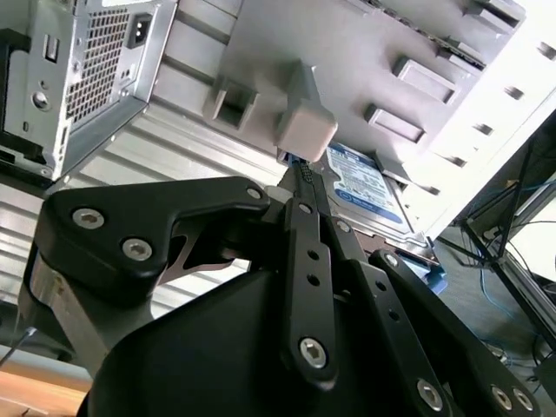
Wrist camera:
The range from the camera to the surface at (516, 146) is 34.9cm.
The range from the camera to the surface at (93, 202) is 7.9cm.
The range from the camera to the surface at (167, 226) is 8.3cm.
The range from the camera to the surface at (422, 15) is 28.2cm.
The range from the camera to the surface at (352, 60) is 30.2cm.
